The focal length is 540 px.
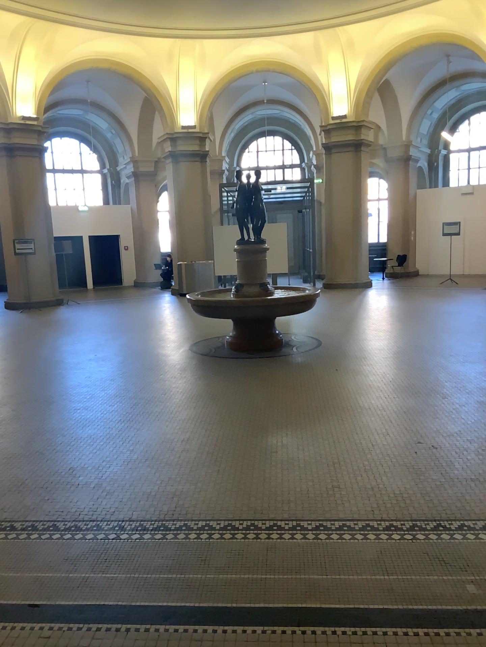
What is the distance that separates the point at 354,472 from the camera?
3.51 metres

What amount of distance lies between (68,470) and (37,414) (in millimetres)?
1354

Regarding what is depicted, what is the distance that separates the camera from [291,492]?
3275mm

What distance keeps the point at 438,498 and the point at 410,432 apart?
1081 mm

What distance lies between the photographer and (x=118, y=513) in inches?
123

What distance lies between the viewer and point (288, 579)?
245cm

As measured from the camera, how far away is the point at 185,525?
295 centimetres

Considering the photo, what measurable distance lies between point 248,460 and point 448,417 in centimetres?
179

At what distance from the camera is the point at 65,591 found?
2416mm

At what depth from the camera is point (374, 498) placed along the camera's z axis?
315cm

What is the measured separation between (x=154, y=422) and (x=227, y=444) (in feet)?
2.81

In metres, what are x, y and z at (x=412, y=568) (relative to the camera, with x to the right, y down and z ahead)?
(0.79, 1.17, 2.48)

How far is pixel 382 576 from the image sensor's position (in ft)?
8.00

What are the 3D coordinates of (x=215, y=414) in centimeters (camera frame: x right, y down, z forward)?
(-24, 89, 485)

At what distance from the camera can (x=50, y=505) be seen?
3240 mm

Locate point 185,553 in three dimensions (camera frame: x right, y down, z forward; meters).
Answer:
(-0.29, 1.19, 2.69)
